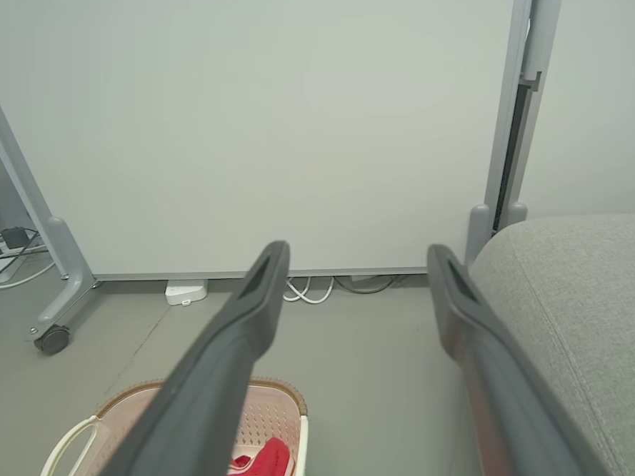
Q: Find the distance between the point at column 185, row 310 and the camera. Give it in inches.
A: The camera is 34.8 inches from the point at column 185, row 310.
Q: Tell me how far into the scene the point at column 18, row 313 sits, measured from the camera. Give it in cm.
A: That's 93.8 centimeters.
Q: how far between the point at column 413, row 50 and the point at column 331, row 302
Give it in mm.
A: My estimate is 565 millimeters.
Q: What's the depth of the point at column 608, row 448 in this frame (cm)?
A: Maybe 20.3 centimeters.
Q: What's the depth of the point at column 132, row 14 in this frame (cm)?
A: Its depth is about 59.4 centimeters.
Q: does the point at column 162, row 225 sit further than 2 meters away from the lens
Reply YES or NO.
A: NO
